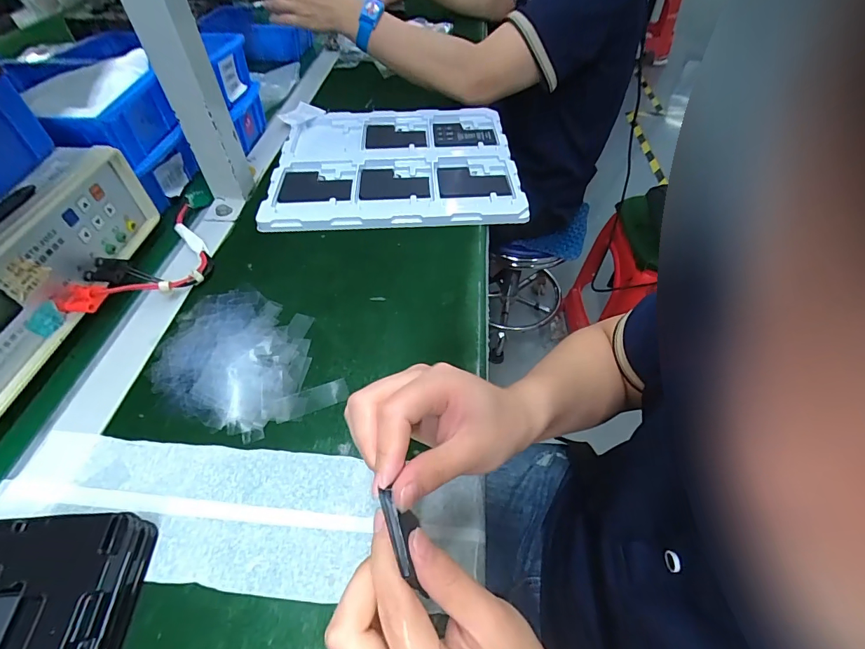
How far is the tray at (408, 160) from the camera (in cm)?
56.2
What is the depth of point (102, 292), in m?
0.407
